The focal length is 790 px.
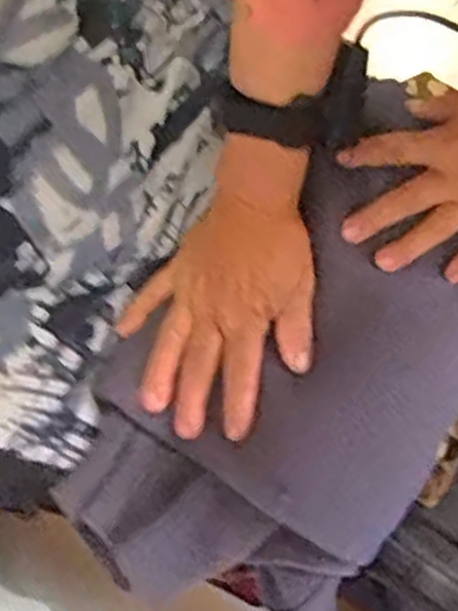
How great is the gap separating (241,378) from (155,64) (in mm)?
218

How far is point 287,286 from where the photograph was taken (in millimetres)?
510

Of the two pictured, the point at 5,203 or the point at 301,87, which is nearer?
the point at 301,87

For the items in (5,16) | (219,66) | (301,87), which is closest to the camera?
(301,87)

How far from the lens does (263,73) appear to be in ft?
1.420

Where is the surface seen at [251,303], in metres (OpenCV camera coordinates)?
(0.015, -0.003, 0.508)

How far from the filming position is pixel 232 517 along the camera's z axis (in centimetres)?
52.2

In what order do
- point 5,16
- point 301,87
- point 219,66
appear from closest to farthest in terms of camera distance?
point 301,87 < point 5,16 < point 219,66

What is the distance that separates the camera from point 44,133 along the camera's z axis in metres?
0.491

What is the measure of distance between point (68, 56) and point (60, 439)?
243mm

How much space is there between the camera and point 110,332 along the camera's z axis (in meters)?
0.552

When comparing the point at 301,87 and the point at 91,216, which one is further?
the point at 91,216

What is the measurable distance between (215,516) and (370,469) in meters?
0.102

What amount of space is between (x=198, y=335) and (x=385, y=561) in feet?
0.651

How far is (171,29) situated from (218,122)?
7.3 centimetres

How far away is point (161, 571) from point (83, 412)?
10.8 cm

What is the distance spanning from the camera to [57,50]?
1.617 feet

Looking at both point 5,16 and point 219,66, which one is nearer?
point 5,16

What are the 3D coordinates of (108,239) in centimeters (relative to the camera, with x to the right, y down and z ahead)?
(-7.8, -4.5, 52.5)

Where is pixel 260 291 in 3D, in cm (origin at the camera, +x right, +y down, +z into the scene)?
(2.1, -1.0, 50.8)

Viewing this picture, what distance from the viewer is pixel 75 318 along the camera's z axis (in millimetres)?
531

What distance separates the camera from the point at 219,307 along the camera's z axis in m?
0.516

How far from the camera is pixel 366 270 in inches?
20.99
